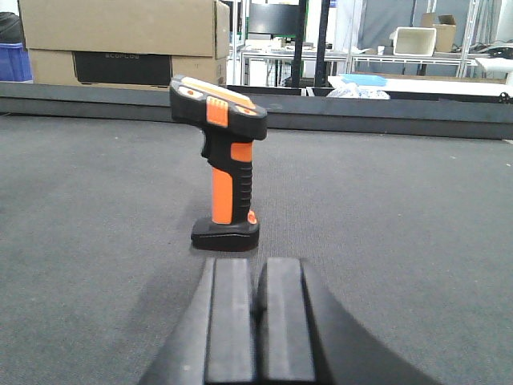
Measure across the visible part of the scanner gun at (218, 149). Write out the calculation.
True size: about 18.0 cm
Edge pixels: (218, 86), (218, 250)
Apparent size = 250 - 86 = 164 px
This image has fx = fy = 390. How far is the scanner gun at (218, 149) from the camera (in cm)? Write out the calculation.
Distance from the camera = focal length * true size / apparent size = 390 * 18.0 / 164 = 42.8 cm
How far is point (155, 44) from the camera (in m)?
0.986
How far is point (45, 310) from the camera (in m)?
0.345
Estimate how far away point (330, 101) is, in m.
0.972
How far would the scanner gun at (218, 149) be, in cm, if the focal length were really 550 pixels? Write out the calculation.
Distance from the camera = focal length * true size / apparent size = 550 * 18.0 / 164 = 60.4 cm
